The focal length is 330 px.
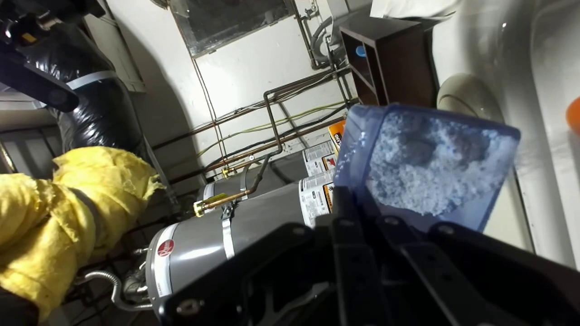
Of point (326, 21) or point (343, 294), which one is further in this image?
point (326, 21)

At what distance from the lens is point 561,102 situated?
186 millimetres

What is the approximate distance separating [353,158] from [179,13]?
10.350ft

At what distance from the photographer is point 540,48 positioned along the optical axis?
0.621ft

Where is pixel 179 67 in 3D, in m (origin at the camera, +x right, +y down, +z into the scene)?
(-0.995, -0.863, 2.918)

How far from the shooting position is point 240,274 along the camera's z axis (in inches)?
3.80

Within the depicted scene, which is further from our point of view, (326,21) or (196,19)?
(196,19)

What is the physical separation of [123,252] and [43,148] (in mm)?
844

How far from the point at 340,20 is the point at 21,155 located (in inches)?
79.07

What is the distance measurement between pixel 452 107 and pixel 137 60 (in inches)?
127.31

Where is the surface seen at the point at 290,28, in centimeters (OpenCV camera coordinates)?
(-2.0, -108.9, 264.6)

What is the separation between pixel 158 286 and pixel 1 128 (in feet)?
4.755

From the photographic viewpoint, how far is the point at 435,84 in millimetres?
377

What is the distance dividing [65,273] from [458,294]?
5.891 ft

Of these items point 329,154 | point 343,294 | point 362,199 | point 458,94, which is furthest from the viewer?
point 329,154

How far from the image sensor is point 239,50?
2.771 meters

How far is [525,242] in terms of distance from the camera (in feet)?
0.931

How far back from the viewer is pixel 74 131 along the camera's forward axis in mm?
2001

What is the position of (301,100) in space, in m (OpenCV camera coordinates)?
(0.068, -0.525, 2.690)

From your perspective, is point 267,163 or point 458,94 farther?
point 267,163

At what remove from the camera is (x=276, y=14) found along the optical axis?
8.733 ft

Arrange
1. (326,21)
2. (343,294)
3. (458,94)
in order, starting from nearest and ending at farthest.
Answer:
(343,294), (458,94), (326,21)

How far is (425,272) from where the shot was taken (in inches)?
3.58
